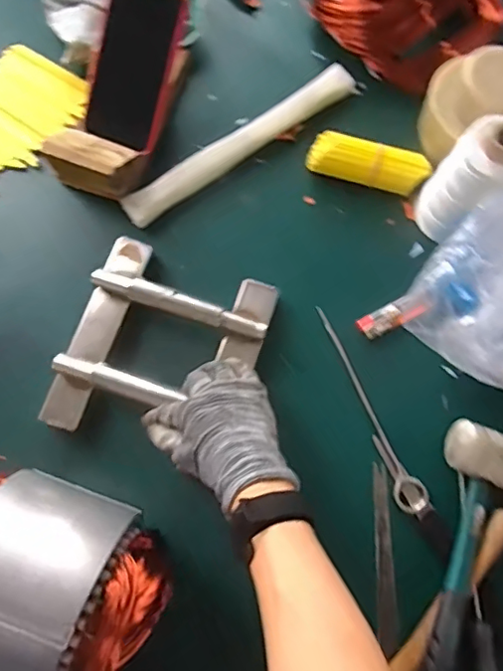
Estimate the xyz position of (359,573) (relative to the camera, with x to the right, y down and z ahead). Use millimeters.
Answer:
(103, 223, 529)

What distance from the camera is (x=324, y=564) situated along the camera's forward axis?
14.34 inches

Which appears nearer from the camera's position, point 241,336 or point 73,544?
point 73,544

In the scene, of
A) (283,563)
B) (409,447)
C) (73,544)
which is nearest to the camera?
(283,563)

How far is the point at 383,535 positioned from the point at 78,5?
0.67 meters

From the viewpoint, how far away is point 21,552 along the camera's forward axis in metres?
0.41

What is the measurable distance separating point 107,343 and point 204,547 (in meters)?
0.24

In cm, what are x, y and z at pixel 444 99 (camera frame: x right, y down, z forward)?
(19.6, -23.9, 53.3)

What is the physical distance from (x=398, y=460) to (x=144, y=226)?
1.174 feet

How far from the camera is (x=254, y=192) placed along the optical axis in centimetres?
61.3

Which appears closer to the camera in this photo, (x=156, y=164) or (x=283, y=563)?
(x=283, y=563)

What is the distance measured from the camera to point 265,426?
1.544ft

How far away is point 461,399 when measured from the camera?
0.57 m

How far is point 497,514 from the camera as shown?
516 mm

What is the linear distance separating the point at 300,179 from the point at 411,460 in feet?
1.07

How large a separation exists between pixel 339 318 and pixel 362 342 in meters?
0.04

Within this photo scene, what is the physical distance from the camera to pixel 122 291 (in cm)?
54.7

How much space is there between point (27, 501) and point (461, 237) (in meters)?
0.39

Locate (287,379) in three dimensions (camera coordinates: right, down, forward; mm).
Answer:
(39, 46, 589)

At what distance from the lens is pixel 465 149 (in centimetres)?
47.4

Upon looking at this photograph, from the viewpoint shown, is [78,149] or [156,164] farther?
[156,164]

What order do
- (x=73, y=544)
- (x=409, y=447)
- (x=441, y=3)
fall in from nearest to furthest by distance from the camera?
(x=73, y=544) → (x=409, y=447) → (x=441, y=3)

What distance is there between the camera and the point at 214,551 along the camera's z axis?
60.3 cm
